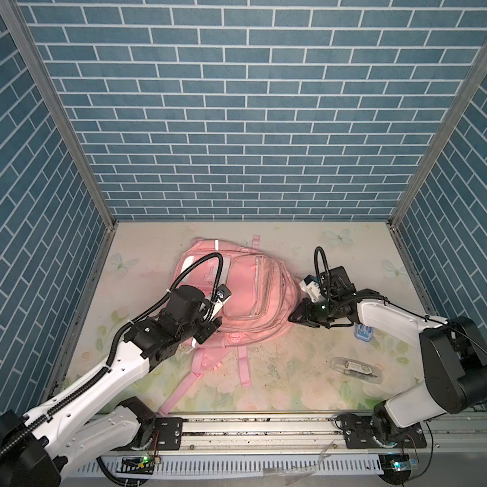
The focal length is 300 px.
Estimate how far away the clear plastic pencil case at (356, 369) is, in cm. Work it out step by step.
True size ~ 14.6 cm
Endpoints: (330, 362), (382, 376)
Size in the image = sqrt((382 - 330)**2 + (376 - 362)**2) = 54 px
Distance = focal length * true size / size in the image = 300 * 14.6 / 54 = 81.1 cm
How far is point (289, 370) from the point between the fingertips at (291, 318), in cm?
14.5
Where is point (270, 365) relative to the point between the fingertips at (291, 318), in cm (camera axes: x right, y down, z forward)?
-6.5, 12.7, -2.8
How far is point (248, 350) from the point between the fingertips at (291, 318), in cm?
15.9
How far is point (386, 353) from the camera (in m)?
0.90
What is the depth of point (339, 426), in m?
0.76
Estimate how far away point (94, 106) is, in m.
0.91
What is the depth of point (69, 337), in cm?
96.8
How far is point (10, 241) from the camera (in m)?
0.73
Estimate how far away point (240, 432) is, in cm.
76.9
